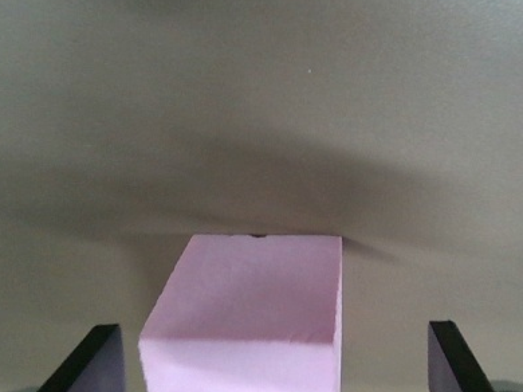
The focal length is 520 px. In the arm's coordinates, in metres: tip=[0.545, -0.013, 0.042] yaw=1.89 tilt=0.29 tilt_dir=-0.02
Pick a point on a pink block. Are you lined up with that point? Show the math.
Pink block: pixel (244, 347)
Spot straight below the gripper: (277, 329)
Error right in the picture ≈ -0.009 m
Error up in the picture ≈ 0.003 m
Picture right, in the arm's axes = (cos(yaw), sin(yaw)) = (cos(1.89), sin(1.89)) = (-0.314, 0.949)
Picture up, in the arm's axes = (-sin(yaw), cos(yaw)) = (-0.949, -0.314)
Move = error right * picture right + error up * picture up = -0.009 * (-0.314, 0.949) + 0.003 * (-0.949, -0.314) = (0.000, -0.009) m
Goal = tip + move = (0.545, -0.013) + (0.000, -0.009) = (0.545, -0.022) m
Distance to move = sqrt(0.000^2 + (-0.009)^2) = 0.009 m
Lined up (within 0.02 m)? 0.009 < 0.02, so yes
